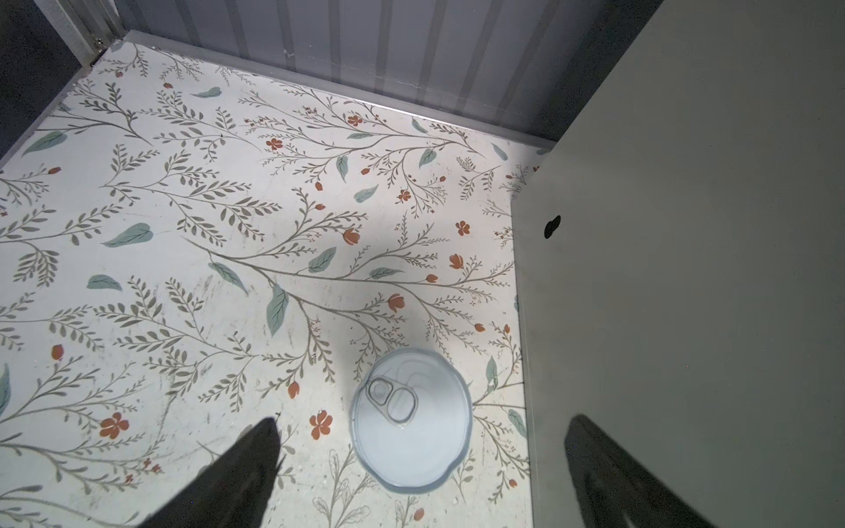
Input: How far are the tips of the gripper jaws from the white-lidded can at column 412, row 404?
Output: The gap is 9.1 centimeters.
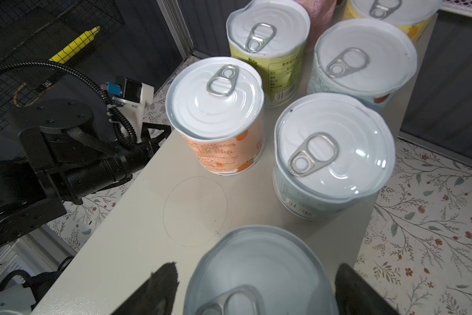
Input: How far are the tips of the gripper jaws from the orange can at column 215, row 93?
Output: The gap is 11.6 centimeters.
